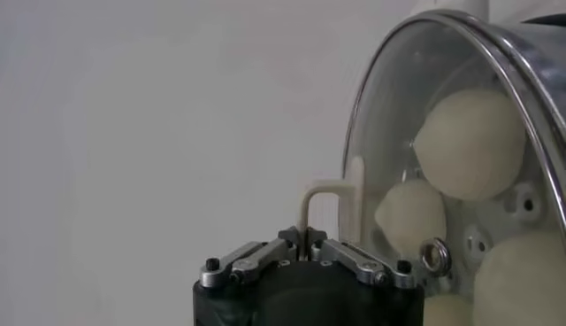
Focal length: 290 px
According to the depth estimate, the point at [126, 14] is 19.7 inches from the camera.
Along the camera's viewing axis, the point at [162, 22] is 19.9 inches out.
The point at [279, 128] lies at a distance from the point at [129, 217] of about 11.9 inches.
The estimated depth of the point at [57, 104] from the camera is 19.2 inches.
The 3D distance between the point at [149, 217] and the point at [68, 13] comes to 14.6 inches.
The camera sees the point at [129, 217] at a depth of 19.7 inches.
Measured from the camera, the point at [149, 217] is 19.8 inches away.
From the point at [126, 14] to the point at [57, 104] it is 7.6 inches.
